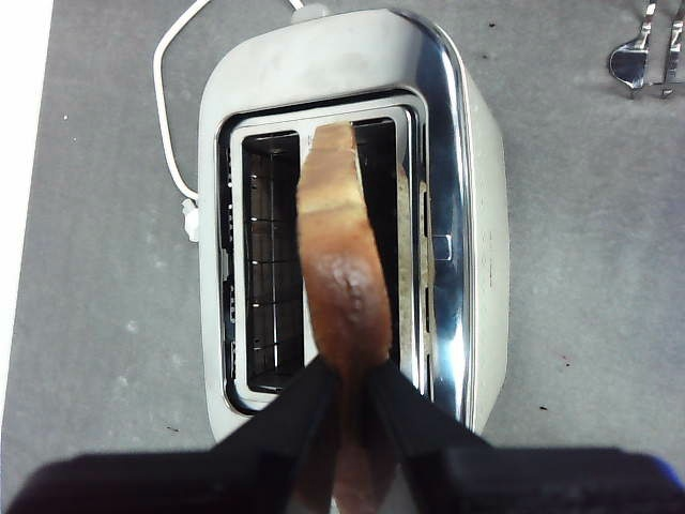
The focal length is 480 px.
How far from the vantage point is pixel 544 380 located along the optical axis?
14.72 inches

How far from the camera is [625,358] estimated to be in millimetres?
352

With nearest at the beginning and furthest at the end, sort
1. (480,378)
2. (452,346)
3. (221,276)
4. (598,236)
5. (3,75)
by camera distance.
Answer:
1. (452,346)
2. (480,378)
3. (221,276)
4. (598,236)
5. (3,75)

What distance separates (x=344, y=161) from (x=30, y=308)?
63.5 cm

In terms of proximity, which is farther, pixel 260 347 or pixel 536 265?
pixel 536 265

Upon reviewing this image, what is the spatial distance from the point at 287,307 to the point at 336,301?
0.689ft

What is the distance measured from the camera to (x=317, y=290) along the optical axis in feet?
0.342

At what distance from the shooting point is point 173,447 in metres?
0.527

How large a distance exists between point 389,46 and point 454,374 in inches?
6.16

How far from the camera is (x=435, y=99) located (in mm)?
223

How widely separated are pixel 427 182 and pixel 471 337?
0.074 metres

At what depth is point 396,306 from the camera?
0.236 m

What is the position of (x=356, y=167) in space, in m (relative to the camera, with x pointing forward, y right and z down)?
(0.132, 0.002, -0.025)

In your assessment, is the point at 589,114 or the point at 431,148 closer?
the point at 431,148

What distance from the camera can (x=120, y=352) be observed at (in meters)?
0.555

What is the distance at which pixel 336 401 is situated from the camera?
10.7cm

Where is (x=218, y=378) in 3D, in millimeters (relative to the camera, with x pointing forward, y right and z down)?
(275, -74, 68)
